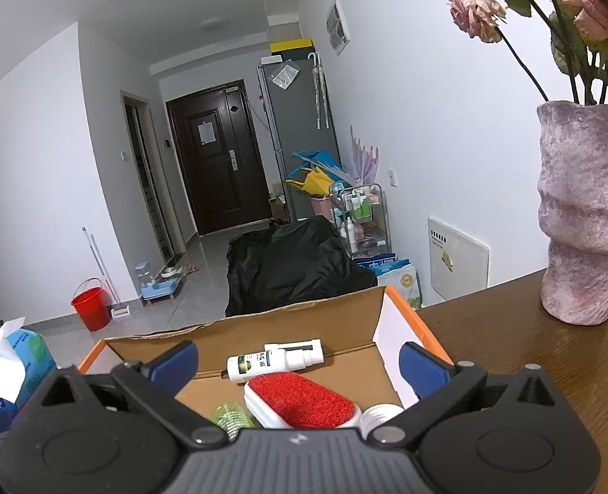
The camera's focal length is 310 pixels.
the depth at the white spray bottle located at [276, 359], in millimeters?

Approximately 289 mm

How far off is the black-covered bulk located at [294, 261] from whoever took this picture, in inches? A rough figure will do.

Approximately 52 in

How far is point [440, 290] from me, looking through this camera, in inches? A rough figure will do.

Approximately 49 in

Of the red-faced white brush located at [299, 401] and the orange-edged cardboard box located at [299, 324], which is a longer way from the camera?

The orange-edged cardboard box

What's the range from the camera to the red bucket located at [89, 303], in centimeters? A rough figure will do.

Approximately 212 cm

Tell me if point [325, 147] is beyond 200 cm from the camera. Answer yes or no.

Yes

